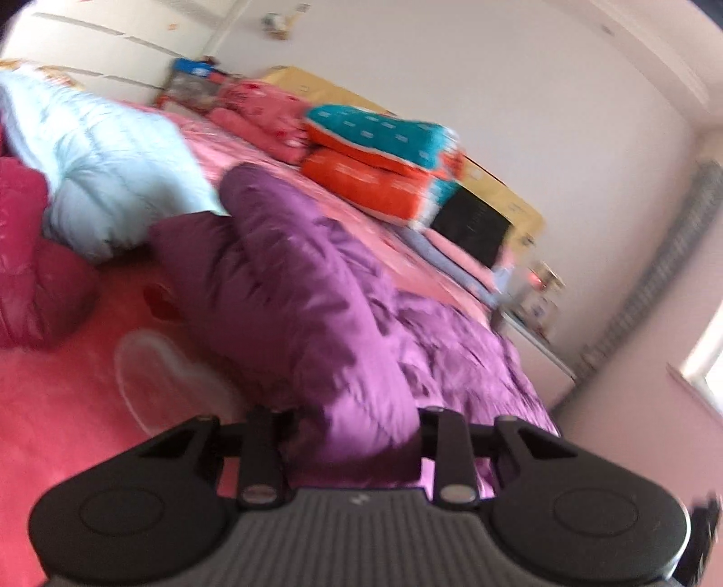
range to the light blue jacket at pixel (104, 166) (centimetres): 23
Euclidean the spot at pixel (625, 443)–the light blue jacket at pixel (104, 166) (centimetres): 176
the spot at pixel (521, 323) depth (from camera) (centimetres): 152
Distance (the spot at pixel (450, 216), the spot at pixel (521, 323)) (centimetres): 64
